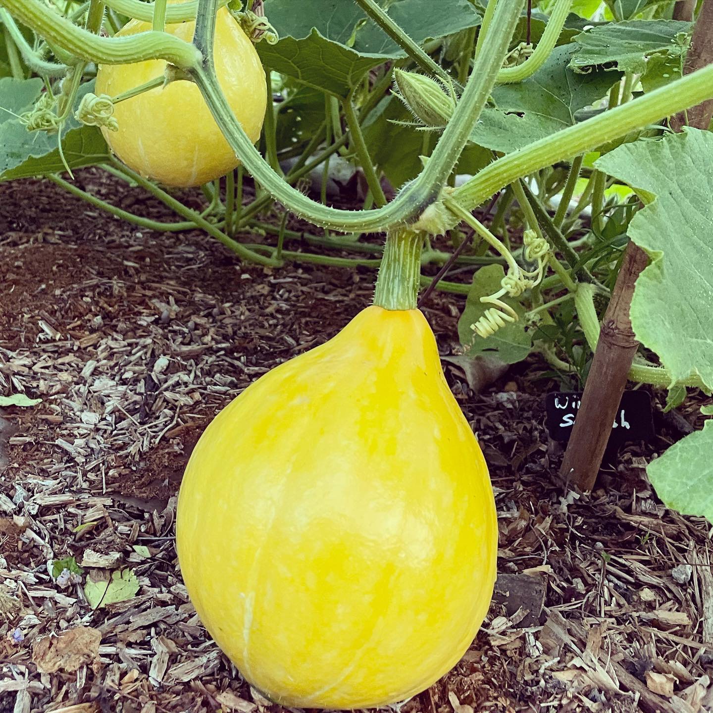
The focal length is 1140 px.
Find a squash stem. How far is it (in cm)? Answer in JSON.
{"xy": [399, 270], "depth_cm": 75.4}
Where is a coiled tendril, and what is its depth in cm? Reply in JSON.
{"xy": [513, 286], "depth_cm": 71.1}
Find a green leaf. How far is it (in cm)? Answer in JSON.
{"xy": [539, 104], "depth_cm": 92.7}
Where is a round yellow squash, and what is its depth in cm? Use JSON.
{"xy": [342, 523], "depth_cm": 70.9}
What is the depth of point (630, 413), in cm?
100.6
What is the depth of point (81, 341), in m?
1.191
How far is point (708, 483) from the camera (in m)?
0.681
